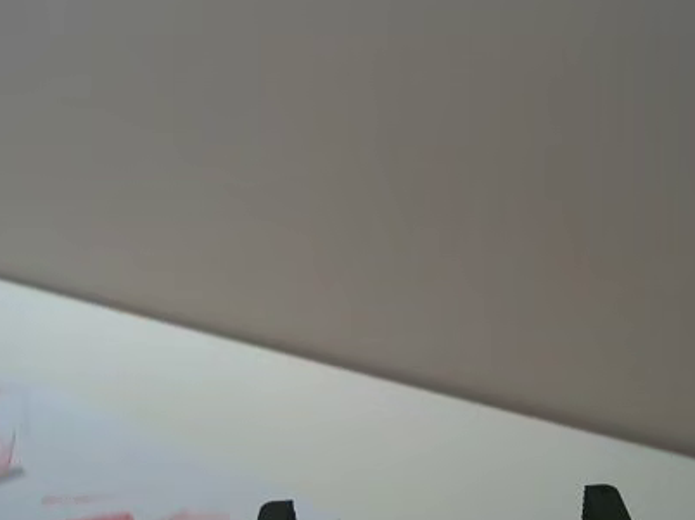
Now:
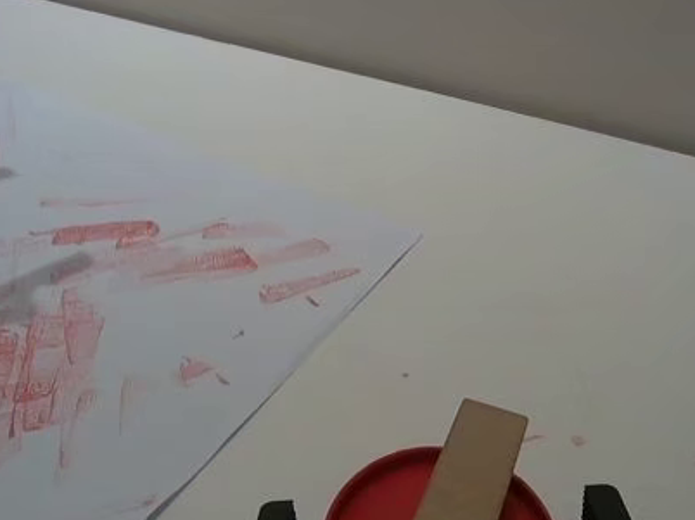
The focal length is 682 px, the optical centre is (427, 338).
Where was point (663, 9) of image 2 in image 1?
[536, 320]
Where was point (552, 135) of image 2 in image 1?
[457, 415]
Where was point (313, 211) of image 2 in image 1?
[257, 500]
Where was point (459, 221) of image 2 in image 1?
[372, 504]
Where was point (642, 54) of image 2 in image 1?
[525, 350]
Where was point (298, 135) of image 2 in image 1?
[252, 425]
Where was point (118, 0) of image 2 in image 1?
[119, 298]
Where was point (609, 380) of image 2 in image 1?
out of view
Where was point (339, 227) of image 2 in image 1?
hidden
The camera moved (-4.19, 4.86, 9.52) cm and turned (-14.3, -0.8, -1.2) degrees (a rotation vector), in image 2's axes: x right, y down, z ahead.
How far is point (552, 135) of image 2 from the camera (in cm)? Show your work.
Match in image 1: (457, 415)
Lens distortion: small
Corrected for the turn = (457, 415) rotated by (14.3, 0.8, 1.2) degrees = (467, 245)
Disparity in y = 245 − 135 = 110 px
Pixels from centre = 245 − 338 = -93 px
Depth = (focal length × move down − pixels from centre × move ahead) / disparity = (682 × 4.86 − (-93) × 9.52) / 110 = (3314.52 − (-885.36)) / 110 = 4199.88 / 110 = 38.2 cm
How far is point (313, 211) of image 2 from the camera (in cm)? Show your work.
Match in image 1: (257, 500)
Lens distortion: small
Corrected for the turn = (257, 500) rotated by (14.3, 0.8, 1.2) degrees = (270, 323)
Disparity in y = 323 − 211 = 112 px
Pixels from centre = 323 − 338 = -15 px
Depth = (focal length × move down − pixels from centre × move ahead) / disparity = (682 × 4.86 − (-15) × 9.52) / 112 = (3314.52 − (-142.8)) / 112 = 3457.32 / 112 = 30.9 cm
